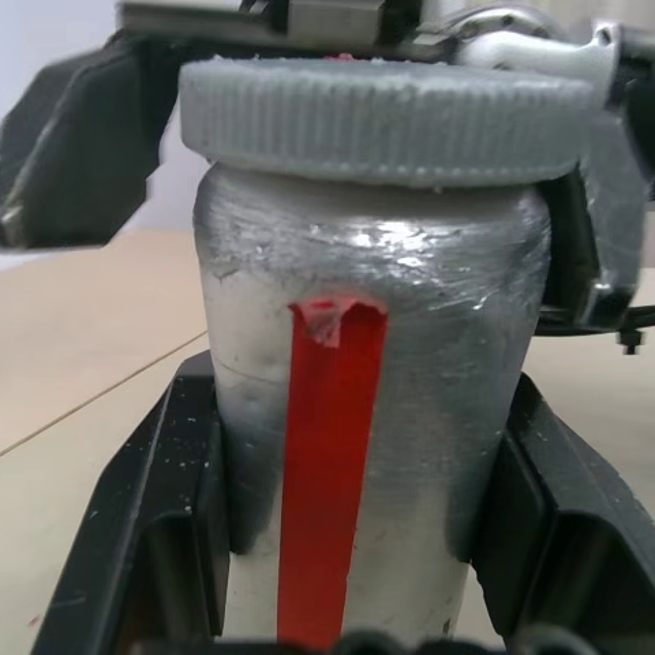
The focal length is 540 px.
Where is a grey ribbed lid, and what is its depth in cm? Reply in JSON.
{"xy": [377, 118], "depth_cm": 5.1}
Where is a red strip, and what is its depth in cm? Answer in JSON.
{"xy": [330, 450], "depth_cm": 6.1}
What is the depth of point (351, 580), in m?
0.072
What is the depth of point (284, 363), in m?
0.061
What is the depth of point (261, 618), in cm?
8.1
